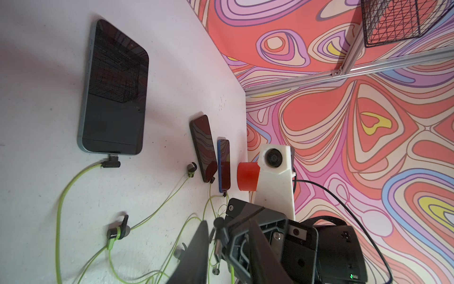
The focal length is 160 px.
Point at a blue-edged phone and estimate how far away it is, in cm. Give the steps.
Pixel: (223, 143)
Opposite edges: (223, 139), (224, 191)
Apparent size = sqrt((224 - 223)^2 + (191 - 139)^2) = 52 px
Physical size: about 14.7 cm
Distance from the camera = focal length * physical size / apparent size = 160 * 14.7 / 52 = 45.2 cm
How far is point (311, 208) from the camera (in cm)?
67.6
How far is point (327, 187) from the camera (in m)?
0.66
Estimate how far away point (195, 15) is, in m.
0.40
